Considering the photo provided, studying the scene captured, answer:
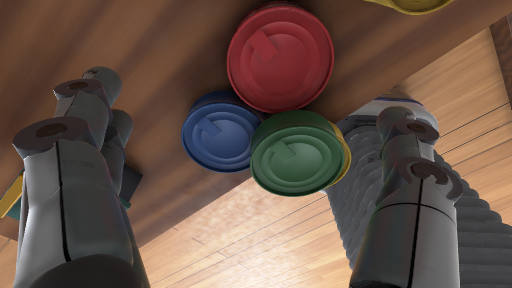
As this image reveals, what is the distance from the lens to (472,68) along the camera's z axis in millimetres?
1043

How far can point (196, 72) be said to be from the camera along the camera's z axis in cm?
23.8

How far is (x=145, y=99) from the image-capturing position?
0.256 m

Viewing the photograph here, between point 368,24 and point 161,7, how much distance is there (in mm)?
182

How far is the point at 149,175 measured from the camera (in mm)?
323

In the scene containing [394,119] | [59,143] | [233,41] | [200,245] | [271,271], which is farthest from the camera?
[271,271]

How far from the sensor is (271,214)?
5.430 feet

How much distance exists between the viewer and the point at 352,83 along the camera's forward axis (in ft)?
0.804

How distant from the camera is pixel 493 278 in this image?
0.459m

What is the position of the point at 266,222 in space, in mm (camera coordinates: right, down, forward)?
(75, 563, 1710)

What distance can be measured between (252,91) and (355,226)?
740 mm

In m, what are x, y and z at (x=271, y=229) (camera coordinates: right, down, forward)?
(0.115, 0.632, 1.761)

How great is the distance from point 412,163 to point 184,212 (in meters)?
0.347

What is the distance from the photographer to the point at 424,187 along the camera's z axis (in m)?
0.073

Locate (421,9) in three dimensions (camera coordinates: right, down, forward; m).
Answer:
(0.102, -0.083, 0.147)

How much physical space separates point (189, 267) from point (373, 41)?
2.330 meters

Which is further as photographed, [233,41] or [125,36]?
[125,36]

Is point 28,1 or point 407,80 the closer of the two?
point 28,1

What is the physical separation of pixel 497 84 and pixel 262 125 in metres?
1.410

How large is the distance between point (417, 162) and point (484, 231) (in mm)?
694

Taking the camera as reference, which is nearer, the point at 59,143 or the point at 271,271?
the point at 59,143

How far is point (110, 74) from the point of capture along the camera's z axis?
11.1 cm

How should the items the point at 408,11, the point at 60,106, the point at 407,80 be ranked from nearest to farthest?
the point at 60,106 < the point at 408,11 < the point at 407,80
